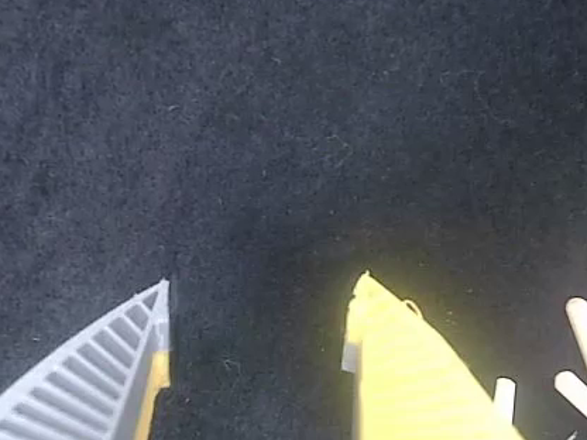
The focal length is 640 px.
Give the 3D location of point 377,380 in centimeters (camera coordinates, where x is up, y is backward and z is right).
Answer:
(-2.5, -10.3, 1.3)

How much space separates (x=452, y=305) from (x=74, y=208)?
0.09m

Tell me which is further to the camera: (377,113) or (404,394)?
(377,113)

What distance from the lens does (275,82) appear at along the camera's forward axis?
145 millimetres

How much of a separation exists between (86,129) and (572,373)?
13.5cm

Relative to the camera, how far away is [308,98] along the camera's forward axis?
146 mm

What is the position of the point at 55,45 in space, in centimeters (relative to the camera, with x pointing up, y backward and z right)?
(3.8, -13.7, -5.2)

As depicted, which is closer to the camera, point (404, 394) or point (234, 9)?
point (404, 394)

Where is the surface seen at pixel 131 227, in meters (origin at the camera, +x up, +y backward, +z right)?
(-0.002, -0.147, -0.038)

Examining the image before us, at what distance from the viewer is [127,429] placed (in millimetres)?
96

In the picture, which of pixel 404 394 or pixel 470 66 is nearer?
pixel 404 394

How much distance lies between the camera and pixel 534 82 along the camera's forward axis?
153mm

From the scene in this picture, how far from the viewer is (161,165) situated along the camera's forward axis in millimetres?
145

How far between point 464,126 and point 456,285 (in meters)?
0.04

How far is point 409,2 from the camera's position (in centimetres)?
14.5

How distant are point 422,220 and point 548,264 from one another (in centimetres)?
3.4

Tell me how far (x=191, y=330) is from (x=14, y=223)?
48mm

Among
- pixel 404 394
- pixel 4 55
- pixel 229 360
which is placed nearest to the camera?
pixel 404 394

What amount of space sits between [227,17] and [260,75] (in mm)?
14

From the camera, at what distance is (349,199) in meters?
0.15

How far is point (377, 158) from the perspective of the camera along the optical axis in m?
0.15

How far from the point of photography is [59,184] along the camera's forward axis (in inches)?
5.64

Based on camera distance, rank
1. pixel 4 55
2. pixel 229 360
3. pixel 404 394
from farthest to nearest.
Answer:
pixel 229 360 → pixel 4 55 → pixel 404 394
